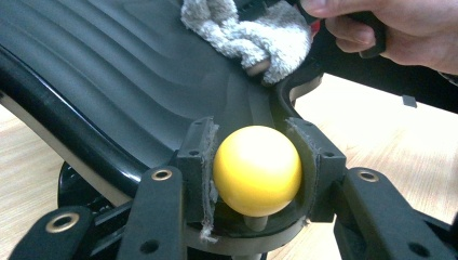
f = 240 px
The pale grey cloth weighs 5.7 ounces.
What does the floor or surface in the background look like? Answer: It is a light, wood-look surface.
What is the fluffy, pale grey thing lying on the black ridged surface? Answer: A cloth or towel
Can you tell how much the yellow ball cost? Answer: No, I can't tell its price from the photo.
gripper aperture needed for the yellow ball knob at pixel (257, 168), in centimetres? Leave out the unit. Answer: 3.2
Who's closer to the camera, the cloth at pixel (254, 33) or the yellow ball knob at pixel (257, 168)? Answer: yellow ball knob
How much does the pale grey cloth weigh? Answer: 5.7 ounces
